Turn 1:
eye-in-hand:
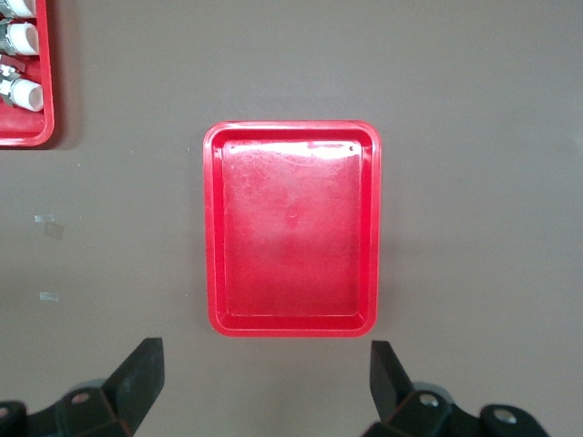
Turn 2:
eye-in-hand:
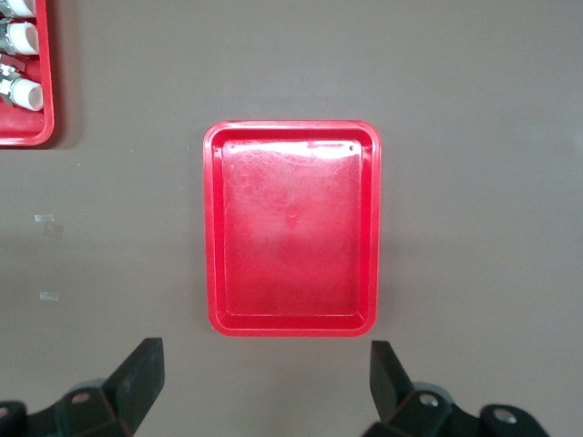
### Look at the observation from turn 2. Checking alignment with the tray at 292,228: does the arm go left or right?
right

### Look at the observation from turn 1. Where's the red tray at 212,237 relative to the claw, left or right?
left

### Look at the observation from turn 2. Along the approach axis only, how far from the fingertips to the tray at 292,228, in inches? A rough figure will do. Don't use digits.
sixteen inches

